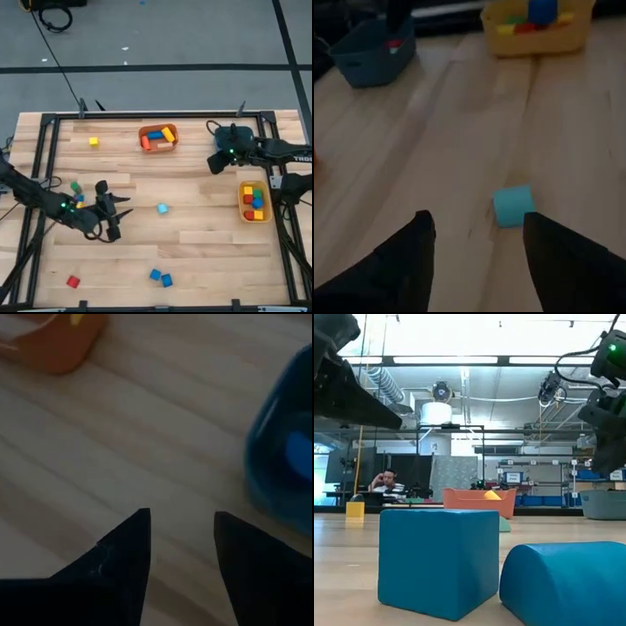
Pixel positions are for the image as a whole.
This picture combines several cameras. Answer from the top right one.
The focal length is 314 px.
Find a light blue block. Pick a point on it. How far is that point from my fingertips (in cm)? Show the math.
Where the fingertips would meet: pixel (483, 228), depth ≈ 11.0 cm
Light blue block: pixel (513, 206), depth ≈ 24.3 cm
Forward = object depth - fingertip depth = 24.3 - 11.0 = 13.3 cm
Right of the fingertips ≈ 3.6 cm
Down from the fingertips ≈ 0.6 cm
Distance = sqrt(forward^2 + right^2 + down^2) = sqrt(13.3^2 + 3.6^2 + 0.6^2) = 13.8 cm
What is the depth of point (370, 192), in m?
0.312
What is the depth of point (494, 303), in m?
0.206
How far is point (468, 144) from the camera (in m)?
0.335
